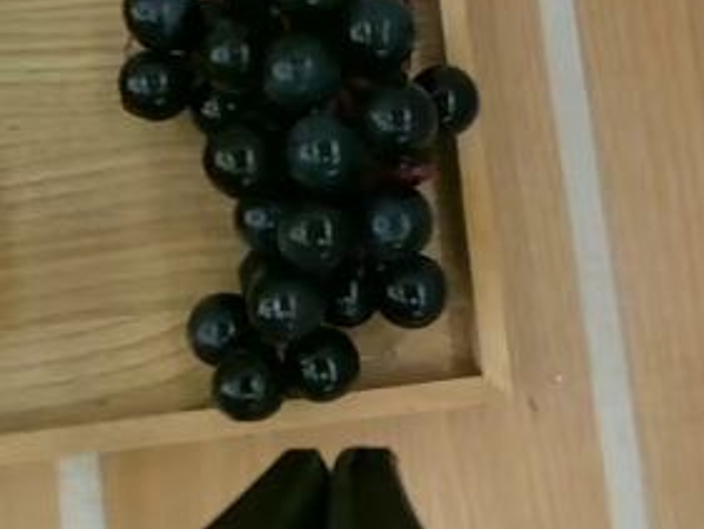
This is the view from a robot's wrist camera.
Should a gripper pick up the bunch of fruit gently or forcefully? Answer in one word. Gently
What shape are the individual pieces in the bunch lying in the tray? They are round, like small balls.
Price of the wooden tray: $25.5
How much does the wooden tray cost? $25.5
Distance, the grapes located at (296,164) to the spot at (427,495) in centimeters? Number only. 11.8
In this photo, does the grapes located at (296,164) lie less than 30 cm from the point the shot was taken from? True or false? true
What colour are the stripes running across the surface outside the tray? White or pale grey
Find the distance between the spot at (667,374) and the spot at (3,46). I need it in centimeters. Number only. 23.1
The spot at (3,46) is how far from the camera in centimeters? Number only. 29.9
